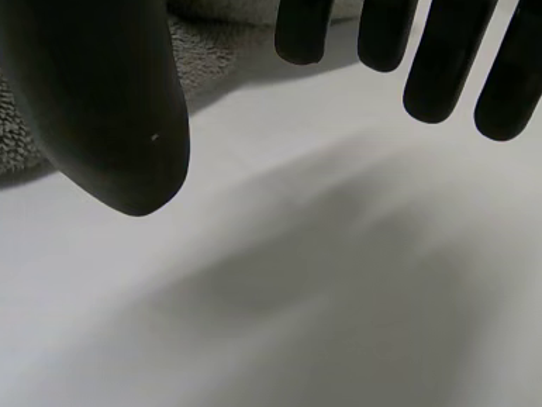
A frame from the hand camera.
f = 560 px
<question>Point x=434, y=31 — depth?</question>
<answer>about 14.3 centimetres</answer>
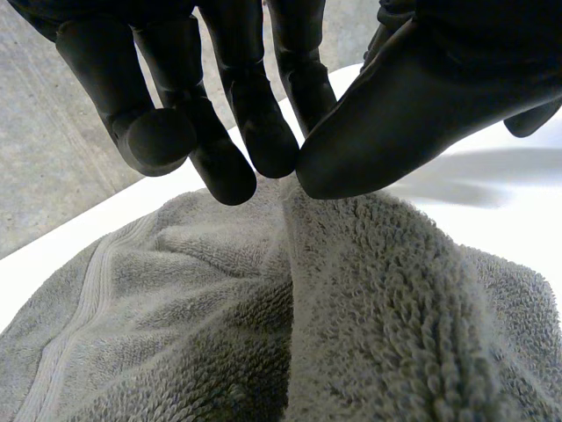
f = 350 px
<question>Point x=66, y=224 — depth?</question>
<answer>about 59.9 centimetres</answer>
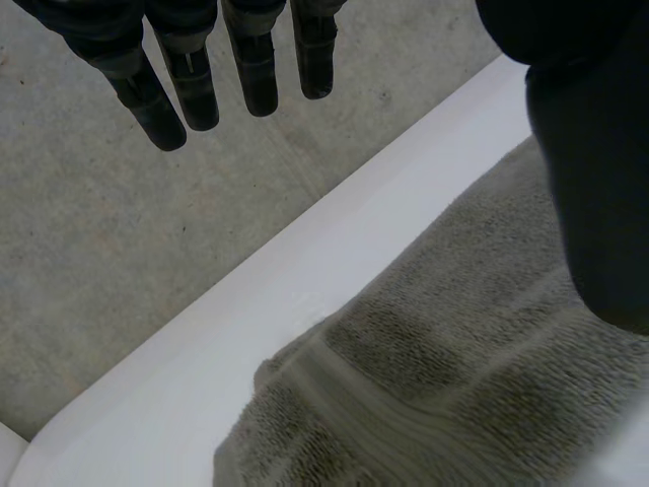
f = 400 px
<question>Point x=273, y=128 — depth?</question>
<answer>about 65.1 centimetres</answer>
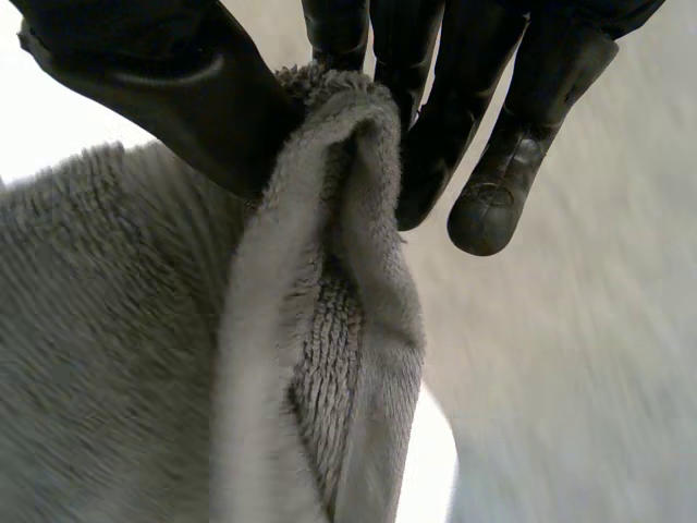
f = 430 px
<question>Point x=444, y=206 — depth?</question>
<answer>about 59.5 centimetres</answer>
